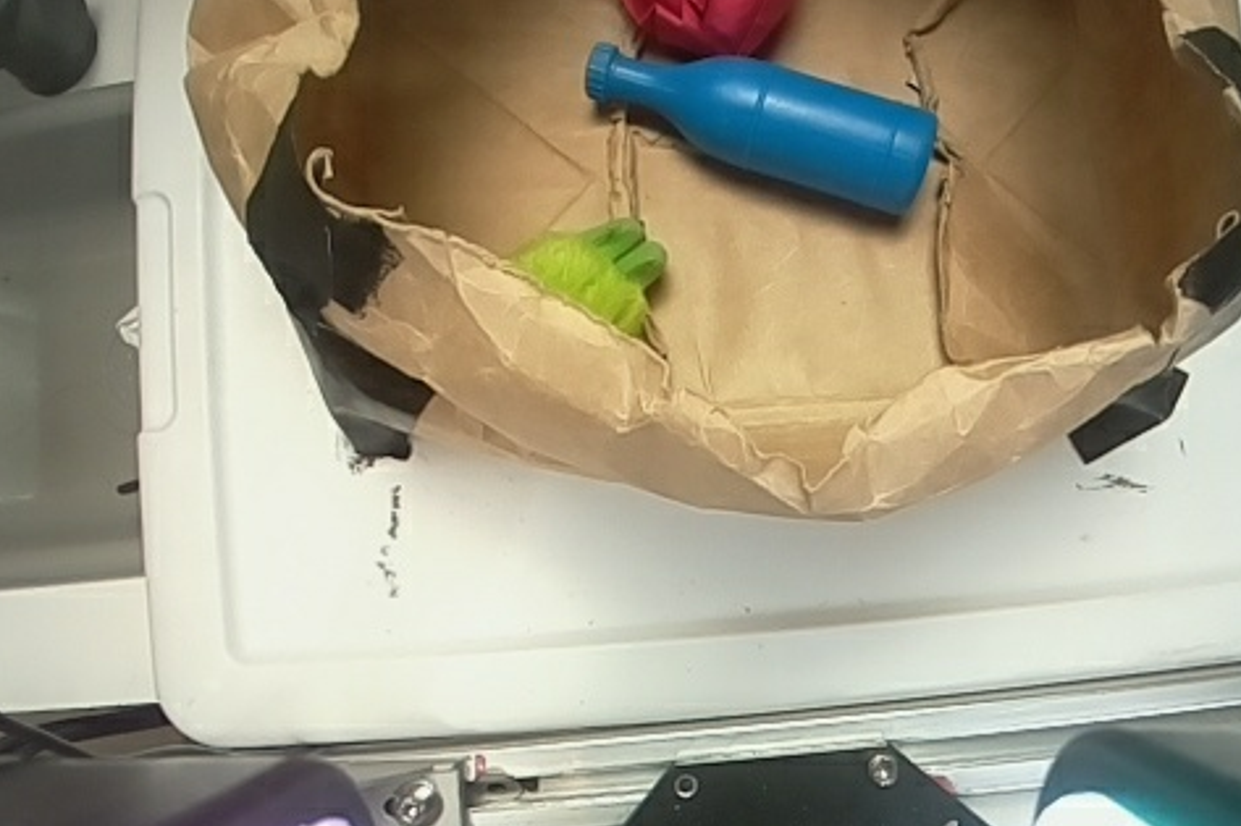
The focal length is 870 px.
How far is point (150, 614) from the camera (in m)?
0.287
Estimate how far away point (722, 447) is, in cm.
16.0
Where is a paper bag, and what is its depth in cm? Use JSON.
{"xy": [846, 363], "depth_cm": 28.2}
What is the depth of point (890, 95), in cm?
28.8
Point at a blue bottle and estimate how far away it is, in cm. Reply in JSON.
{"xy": [783, 124], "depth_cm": 26.3}
